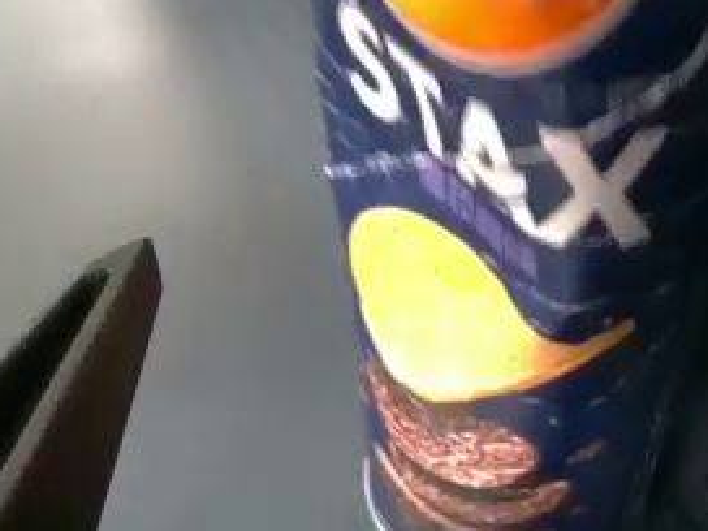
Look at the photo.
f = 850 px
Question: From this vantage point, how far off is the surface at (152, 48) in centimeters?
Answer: 36.0 cm.

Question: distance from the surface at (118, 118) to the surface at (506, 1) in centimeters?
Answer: 26.7 cm.

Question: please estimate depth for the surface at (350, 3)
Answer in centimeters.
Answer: 10.0 cm.

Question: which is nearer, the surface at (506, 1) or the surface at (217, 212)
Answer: The surface at (506, 1).

